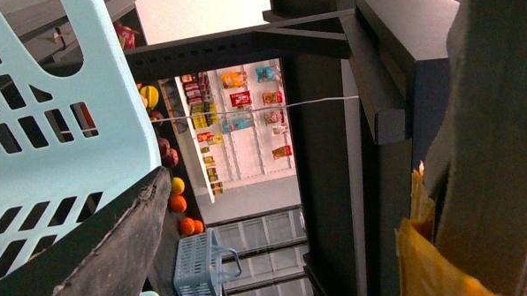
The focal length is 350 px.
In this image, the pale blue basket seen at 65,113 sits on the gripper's left.
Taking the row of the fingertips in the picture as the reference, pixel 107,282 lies below it.
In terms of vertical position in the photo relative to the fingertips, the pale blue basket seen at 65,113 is further up.
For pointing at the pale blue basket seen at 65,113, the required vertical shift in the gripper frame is down.
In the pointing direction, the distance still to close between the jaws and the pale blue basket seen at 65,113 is 11.5 cm.
